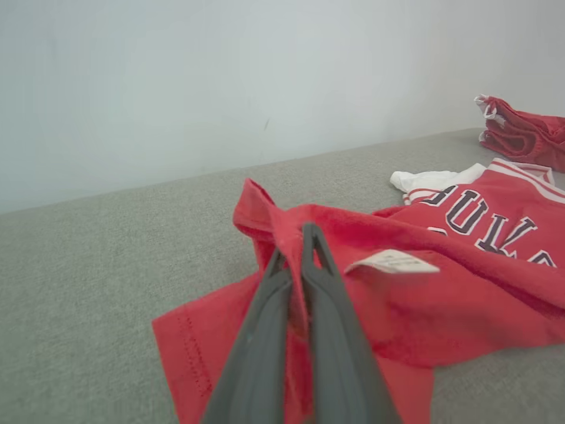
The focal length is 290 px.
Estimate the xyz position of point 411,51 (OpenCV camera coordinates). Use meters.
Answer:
(0.257, -0.321, 0.565)

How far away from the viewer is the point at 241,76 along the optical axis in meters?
0.471

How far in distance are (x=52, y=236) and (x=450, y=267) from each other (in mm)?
316

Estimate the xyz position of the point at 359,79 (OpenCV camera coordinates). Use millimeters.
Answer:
(150, -257, 554)

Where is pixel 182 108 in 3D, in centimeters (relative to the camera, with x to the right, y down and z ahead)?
(-15.5, -16.2, 46.1)

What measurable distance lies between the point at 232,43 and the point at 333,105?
219 mm

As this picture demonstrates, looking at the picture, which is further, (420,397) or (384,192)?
(384,192)

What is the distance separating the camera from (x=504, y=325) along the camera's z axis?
0.540 ft

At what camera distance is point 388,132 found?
2.136 ft

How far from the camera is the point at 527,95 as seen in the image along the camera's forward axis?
780 mm

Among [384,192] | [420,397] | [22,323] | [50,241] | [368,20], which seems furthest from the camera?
[368,20]

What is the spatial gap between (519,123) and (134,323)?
20.73 inches

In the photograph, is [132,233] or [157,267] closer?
[157,267]

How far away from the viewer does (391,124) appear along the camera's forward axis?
2.114ft

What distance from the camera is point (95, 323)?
0.180m

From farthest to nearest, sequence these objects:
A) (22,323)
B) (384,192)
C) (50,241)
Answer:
(384,192)
(50,241)
(22,323)

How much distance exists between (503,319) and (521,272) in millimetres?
33

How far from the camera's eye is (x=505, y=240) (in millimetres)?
230

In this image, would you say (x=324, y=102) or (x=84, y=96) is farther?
(x=324, y=102)

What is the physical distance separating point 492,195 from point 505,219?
30 millimetres

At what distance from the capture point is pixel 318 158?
40.0cm

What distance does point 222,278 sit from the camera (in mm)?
213

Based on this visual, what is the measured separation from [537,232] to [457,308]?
0.141 m
